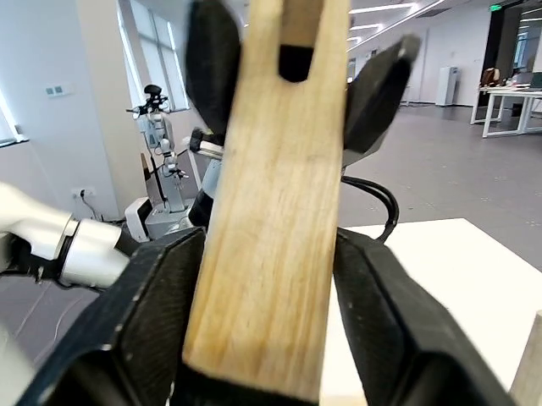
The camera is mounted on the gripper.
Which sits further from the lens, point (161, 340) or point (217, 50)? point (217, 50)
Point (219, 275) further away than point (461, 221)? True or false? false
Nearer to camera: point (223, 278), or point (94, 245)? point (223, 278)
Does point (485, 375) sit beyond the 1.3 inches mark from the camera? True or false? true
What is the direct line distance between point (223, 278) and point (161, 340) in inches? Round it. 1
